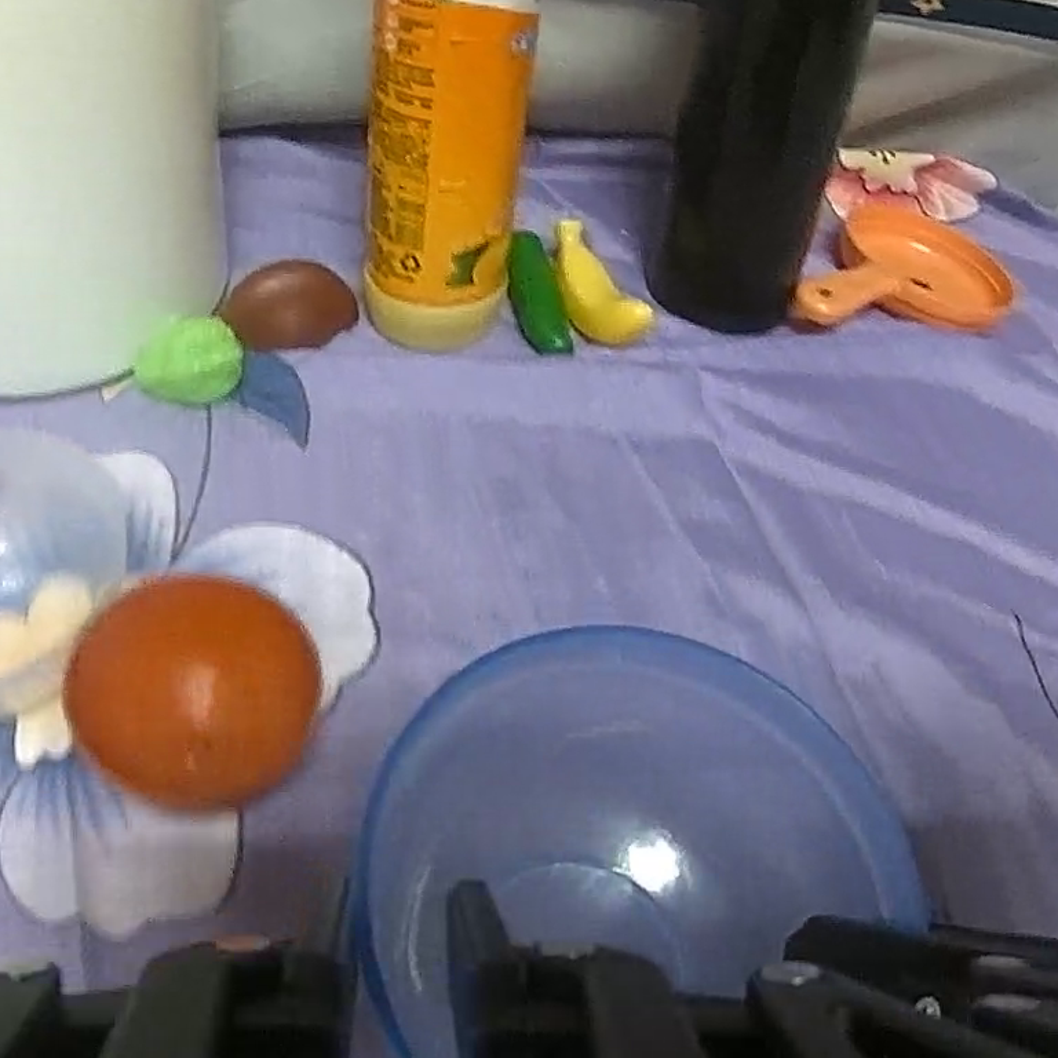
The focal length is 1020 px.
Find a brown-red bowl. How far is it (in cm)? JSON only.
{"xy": [194, 690], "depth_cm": 24.3}
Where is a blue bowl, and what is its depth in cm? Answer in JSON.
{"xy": [645, 817], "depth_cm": 18.6}
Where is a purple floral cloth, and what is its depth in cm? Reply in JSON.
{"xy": [802, 542], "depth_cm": 33.0}
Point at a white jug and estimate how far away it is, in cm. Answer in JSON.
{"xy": [15, 75], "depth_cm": 25.9}
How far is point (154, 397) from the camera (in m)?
0.36
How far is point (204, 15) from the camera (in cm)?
29.7
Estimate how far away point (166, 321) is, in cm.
35.8
